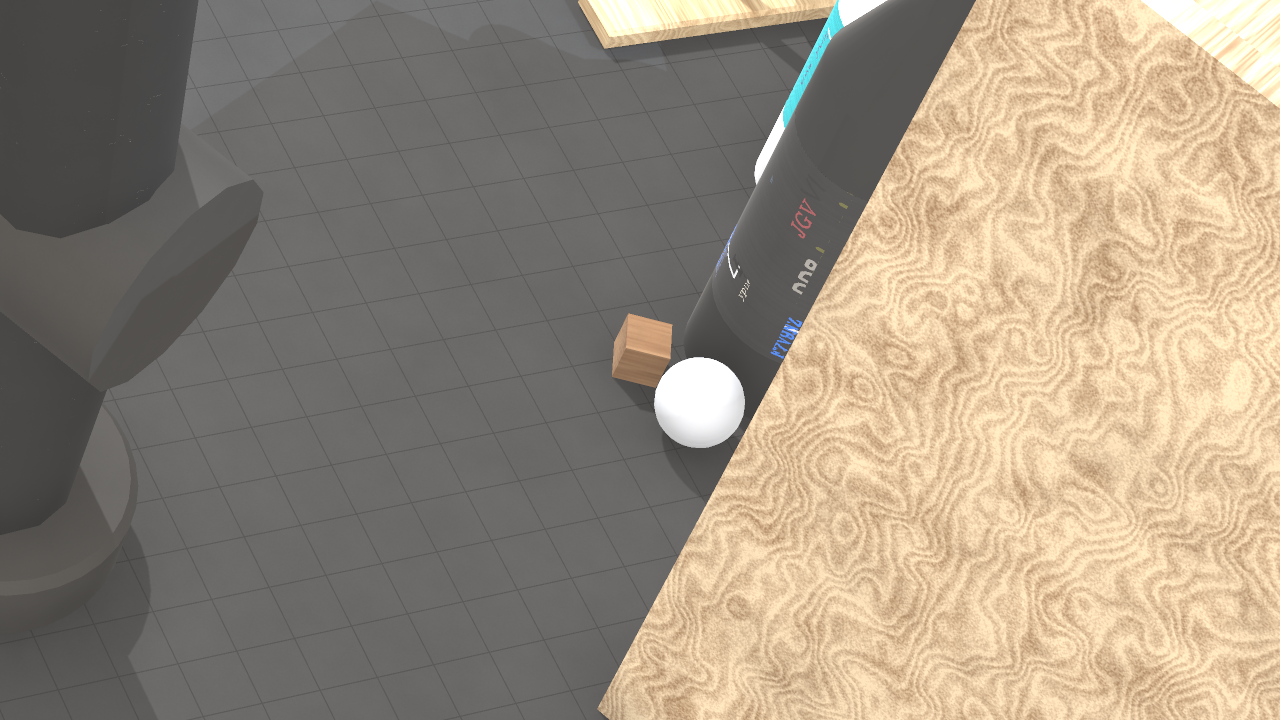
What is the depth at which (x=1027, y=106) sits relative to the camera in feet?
5.17

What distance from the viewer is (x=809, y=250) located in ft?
6.33

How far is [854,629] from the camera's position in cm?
175.9

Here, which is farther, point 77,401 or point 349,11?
point 349,11

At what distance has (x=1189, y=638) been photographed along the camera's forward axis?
1.65 meters

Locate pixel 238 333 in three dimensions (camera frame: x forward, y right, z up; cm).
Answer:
(194.6, -17.3, 1.1)

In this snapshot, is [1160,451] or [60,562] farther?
[60,562]

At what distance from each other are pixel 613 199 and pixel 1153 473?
0.50 metres

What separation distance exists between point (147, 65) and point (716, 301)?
483mm

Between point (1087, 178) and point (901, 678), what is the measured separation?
267mm

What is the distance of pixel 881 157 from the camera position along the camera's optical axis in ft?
6.17

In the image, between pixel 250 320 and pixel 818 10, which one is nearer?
pixel 250 320

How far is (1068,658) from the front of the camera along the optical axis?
1696 mm

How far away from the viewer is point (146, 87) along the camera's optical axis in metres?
1.57

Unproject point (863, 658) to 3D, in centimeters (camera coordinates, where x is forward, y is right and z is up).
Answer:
(176.4, 8.7, -11.7)

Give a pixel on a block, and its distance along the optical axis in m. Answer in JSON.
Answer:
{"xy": [642, 350], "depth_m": 1.986}

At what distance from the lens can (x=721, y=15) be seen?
215.3cm

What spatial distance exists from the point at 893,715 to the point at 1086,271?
0.823 feet
